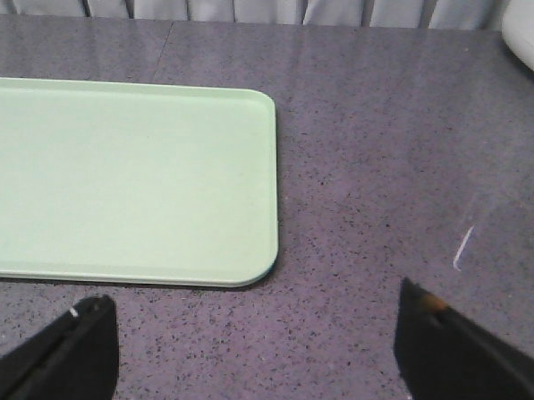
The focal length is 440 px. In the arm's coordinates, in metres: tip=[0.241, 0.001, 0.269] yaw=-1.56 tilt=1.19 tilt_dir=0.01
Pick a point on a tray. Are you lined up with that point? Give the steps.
Tray: at (96, 181)
Where the gripper would land, going straight down: below the image
Gap right in the image: about -0.136 m
Gap up in the image: about 0.238 m
Image right, in the arm's axes = (cos(yaw), sin(yaw)) = (cos(-1.56), sin(-1.56)) = (0.011, -1.000)
Image up, in the arm's axes = (-sin(yaw), cos(yaw)) = (1.000, 0.011)
Move = gap right * image right + gap up * image up = -0.136 * (0.011, -1.000) + 0.238 * (1.000, 0.011) = (0.237, 0.139) m
Target = tip + move = (0.241, 0.001) + (0.237, 0.139) = (0.478, 0.140) m
Distance to move = sqrt(0.237^2 + 0.139^2) = 0.275 m
Lined up (within 0.02 m)? 0.275 >= 0.02, so no
